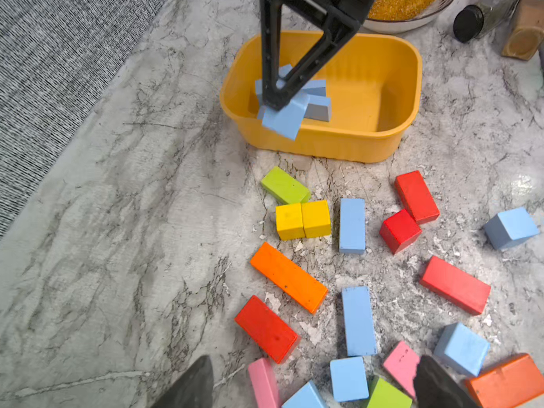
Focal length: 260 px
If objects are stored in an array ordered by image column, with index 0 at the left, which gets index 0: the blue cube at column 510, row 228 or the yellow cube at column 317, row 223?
the yellow cube
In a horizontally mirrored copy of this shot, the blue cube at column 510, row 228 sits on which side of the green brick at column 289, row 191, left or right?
left
